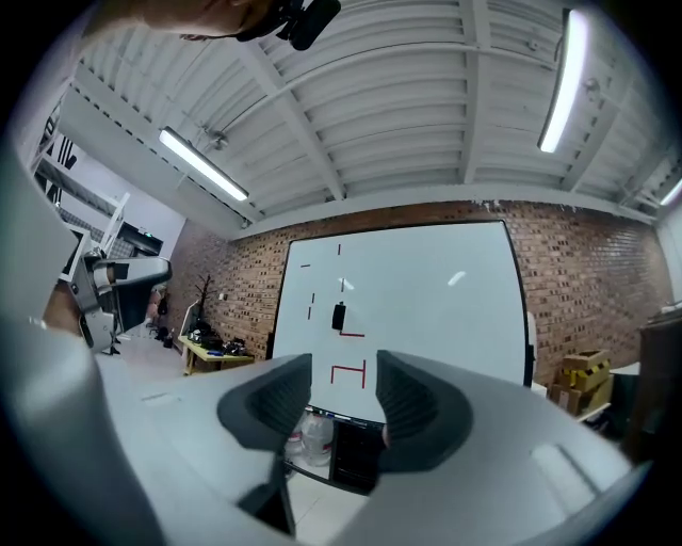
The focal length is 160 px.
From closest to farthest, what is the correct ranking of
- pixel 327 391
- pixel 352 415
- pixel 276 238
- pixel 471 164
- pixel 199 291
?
pixel 352 415
pixel 327 391
pixel 471 164
pixel 276 238
pixel 199 291

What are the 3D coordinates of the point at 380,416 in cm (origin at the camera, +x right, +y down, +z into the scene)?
(15.6, 57.5, 50.9)

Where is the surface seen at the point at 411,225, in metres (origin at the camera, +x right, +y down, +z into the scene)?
(0.342, -0.232, 0.735)

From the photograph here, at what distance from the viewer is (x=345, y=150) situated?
58.67 inches

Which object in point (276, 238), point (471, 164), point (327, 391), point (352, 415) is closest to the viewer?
point (352, 415)

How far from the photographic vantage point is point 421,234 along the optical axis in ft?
2.299

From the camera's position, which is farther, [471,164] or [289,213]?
[289,213]

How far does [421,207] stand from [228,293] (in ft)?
9.477

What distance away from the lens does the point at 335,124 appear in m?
1.207

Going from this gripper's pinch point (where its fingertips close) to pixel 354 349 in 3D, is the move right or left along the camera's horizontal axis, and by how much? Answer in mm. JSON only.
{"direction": "right", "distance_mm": 59}

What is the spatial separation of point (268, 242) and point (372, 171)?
1.711 metres

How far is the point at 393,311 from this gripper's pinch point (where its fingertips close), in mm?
587

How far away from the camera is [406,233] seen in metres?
0.731

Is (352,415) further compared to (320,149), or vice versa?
(320,149)

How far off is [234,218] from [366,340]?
304.5 cm

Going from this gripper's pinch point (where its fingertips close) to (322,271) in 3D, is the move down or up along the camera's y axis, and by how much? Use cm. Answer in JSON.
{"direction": "up", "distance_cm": 6.1}

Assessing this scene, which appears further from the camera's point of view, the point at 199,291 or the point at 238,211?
the point at 199,291

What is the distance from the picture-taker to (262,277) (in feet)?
6.606

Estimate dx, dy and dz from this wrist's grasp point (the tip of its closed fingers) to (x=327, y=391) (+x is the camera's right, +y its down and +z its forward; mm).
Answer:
(-57, 475, 512)

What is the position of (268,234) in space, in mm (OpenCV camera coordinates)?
(-1124, -591, 2281)

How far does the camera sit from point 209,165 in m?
1.162

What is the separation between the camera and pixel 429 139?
121.3 centimetres

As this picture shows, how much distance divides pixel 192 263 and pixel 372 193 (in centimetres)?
447.6

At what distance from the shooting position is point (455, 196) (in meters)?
1.410

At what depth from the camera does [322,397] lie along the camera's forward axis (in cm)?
61.6

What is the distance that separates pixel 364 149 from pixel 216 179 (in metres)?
1.629

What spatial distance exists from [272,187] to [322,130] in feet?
3.586
